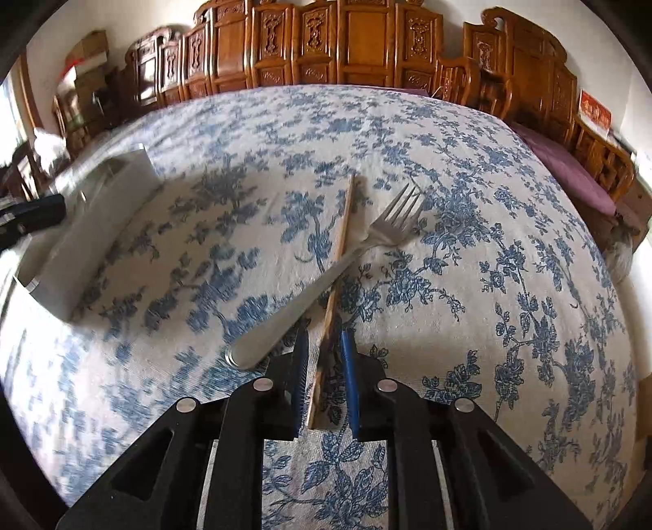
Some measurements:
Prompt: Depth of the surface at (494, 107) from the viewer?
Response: 520 millimeters.

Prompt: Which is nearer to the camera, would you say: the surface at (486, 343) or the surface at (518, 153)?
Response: The surface at (486, 343).

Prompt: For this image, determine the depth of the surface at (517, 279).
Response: 150 millimeters.

